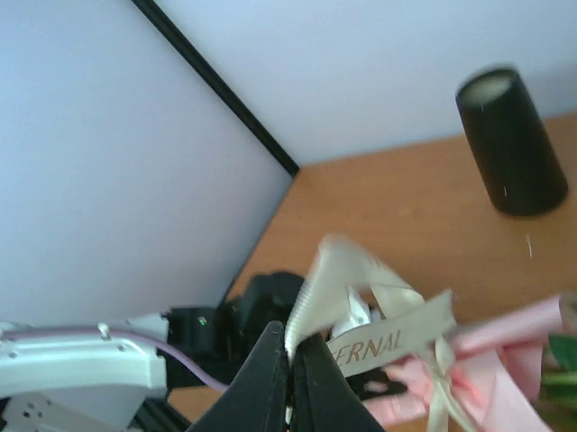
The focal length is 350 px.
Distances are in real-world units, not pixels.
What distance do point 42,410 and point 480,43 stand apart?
2.603 ft

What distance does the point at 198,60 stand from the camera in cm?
90.2

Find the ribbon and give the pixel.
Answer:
(389, 338)

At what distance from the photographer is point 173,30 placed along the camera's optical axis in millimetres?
862

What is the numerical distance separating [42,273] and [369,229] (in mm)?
652

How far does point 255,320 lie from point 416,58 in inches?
21.54

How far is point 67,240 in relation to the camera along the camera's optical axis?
71.7 centimetres

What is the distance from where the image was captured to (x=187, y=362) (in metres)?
0.347

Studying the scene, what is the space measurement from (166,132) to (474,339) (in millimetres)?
777

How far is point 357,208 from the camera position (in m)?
0.776

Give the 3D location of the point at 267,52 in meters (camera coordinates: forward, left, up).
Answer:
(0.785, 0.047, 0.362)

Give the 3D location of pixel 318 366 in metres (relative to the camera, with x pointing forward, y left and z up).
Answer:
(0.067, -0.006, -0.029)

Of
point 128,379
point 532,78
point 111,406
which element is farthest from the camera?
point 111,406

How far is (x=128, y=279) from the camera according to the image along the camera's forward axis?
2.604 ft

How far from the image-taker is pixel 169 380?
364 mm

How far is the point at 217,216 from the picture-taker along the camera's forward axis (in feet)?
3.121

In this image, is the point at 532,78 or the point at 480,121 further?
the point at 532,78

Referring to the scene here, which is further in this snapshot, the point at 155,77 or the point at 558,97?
the point at 155,77
